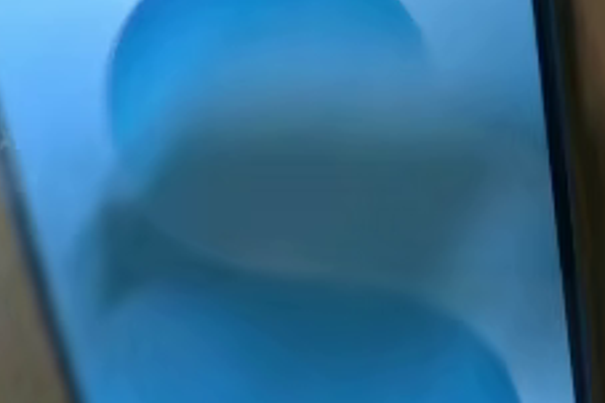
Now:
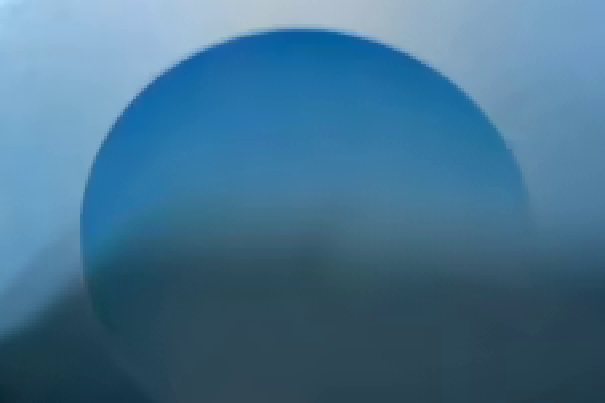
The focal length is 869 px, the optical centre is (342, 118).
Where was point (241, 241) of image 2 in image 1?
[219, 100]
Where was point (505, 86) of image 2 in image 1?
out of view
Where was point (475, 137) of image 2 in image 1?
[389, 19]
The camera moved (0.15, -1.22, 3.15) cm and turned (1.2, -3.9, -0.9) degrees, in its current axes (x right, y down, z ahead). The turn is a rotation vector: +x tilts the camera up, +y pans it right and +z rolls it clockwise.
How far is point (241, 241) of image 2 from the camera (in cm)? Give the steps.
In image 1: (219, 100)
Lens distortion: small
Without the rotation = (219, 100) rotated by (-1.2, 3.9, 0.9) degrees = (279, 117)
Parallax in y = 117 − 241 = -124 px
Pixels from centre = 117 − 118 = -1 px
Depth = (focal length × move down − pixels from centre × move ahead) ÷ parallax = (869 × (-1.22) − (-1) × 3.15) ÷ (-124) = (-1060.18 − (-3.15)) ÷ (-124) = -1057.03 ÷ (-124) = 8.5 cm
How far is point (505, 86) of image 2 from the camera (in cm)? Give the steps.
In image 1: out of view, so can't triangulate
Depth by eye ≈ 8.1 cm
